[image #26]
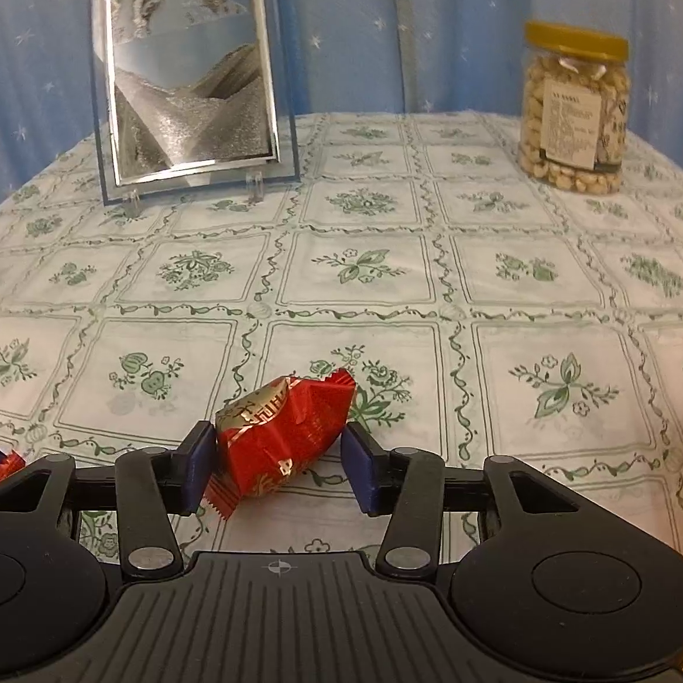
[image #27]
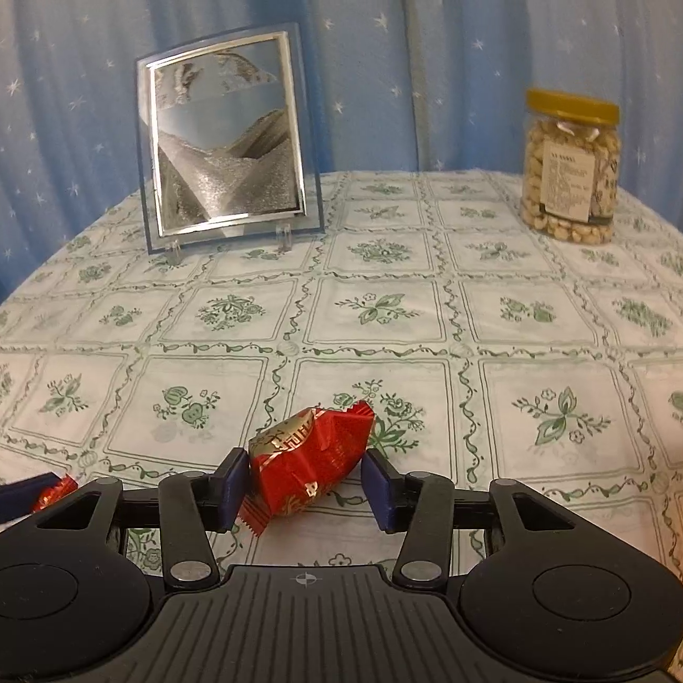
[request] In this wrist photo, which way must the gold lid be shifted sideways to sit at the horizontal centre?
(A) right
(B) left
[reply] B
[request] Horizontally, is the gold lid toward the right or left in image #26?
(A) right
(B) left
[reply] A
